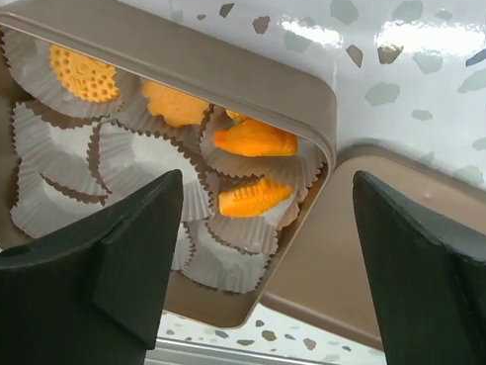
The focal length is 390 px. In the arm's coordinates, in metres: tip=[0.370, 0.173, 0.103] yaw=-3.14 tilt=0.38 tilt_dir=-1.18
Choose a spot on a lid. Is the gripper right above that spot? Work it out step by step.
Lid: at (318, 286)
Spot straight below the gripper: (278, 136)
Gap right in the picture ~ 0.026 m
Gap up in the picture ~ -0.186 m
Picture right, in the arm's axes = (cos(yaw), sin(yaw)) = (cos(-3.14), sin(-3.14)) = (-1.000, -0.002)
Picture up, in the arm's axes = (-sin(yaw), cos(yaw)) = (0.002, -1.000)
Move = gap right * picture right + gap up * picture up = 0.026 * (-1.000, -0.002) + (-0.186) * (0.002, -1.000) = (-0.026, 0.186) m
Target = tip + move = (0.370, 0.173) + (-0.026, 0.186) = (0.344, 0.359) m
Length of the move = sqrt((-0.026)**2 + 0.186**2) = 0.188 m
Lined up (within 0.02 m)? 0.188 >= 0.02, so no
